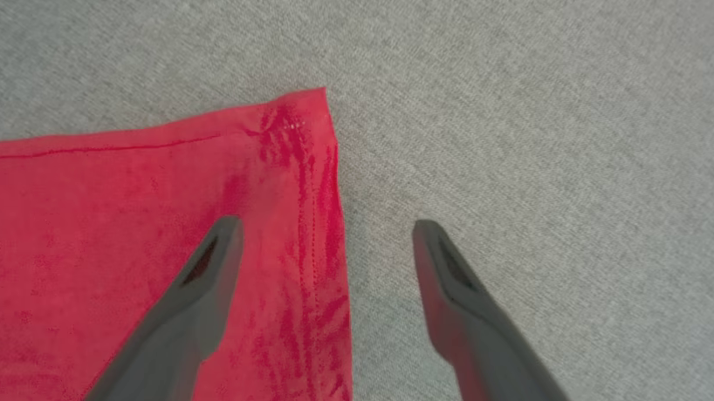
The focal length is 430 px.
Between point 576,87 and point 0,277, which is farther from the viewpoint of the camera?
point 576,87

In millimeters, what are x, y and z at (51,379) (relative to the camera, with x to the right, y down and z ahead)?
(-114, 68, 149)

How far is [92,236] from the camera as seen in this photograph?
0.493 ft

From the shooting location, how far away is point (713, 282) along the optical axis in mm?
211

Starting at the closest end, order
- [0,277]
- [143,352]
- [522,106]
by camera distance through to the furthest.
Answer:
[143,352], [0,277], [522,106]

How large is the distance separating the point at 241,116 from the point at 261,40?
3.0cm

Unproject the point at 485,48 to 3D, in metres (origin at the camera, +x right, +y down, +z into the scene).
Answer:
(0.053, -0.063, 0.181)

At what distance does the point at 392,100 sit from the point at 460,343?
0.11 m

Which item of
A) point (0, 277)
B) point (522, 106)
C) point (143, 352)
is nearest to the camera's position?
point (143, 352)

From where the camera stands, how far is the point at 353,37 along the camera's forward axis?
0.17 meters

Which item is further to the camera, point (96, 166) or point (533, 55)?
point (533, 55)

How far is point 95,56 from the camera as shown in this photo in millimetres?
146

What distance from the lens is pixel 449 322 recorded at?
0.09 m

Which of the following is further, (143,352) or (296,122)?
(296,122)

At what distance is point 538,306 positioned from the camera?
0.627 feet

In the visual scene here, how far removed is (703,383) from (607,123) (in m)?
0.13

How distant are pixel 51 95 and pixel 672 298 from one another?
27.3 centimetres

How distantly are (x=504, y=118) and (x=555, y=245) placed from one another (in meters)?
0.06

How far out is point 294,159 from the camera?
6.22 inches

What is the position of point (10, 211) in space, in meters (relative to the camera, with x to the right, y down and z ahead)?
(-0.127, 0.004, 0.144)

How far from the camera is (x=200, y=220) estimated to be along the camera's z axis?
0.16 m

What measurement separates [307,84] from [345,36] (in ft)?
0.08

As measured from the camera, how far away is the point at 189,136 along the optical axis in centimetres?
15.4
